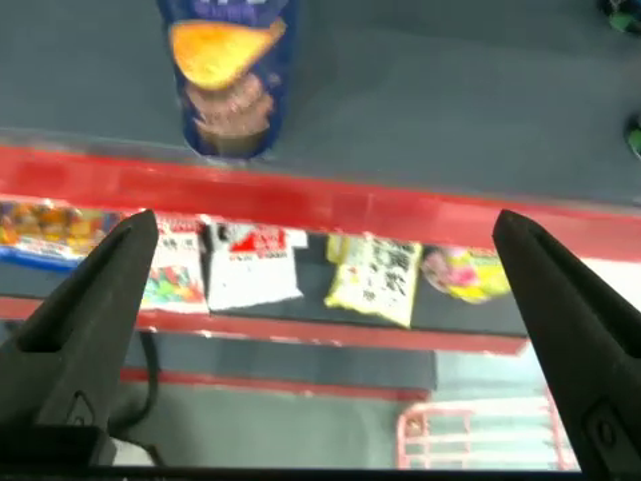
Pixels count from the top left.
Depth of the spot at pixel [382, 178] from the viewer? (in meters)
Approx. 0.297 meters.
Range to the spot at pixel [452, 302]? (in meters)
Approx. 0.730 meters.
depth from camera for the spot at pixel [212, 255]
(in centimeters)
Approx. 66.7 centimeters.
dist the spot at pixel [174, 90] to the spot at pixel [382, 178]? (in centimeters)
Approx. 15.3 centimeters.
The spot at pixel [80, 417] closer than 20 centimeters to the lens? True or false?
True.
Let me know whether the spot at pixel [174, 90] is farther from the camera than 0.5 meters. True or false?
False.
